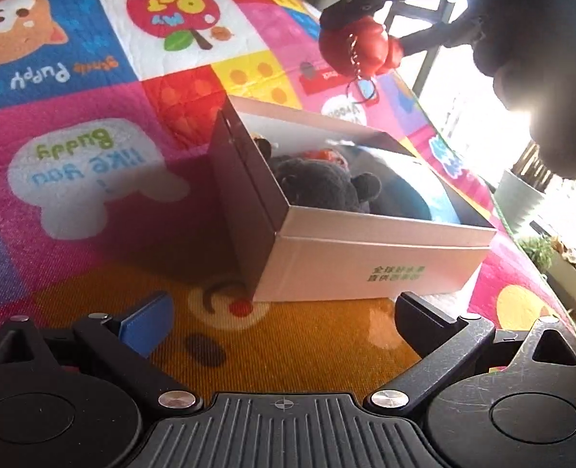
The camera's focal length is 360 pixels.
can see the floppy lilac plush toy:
false
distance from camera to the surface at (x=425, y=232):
22.4 cm
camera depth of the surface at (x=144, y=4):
37.0 cm
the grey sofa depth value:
not visible
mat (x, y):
(x=89, y=227)
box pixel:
(x=378, y=270)
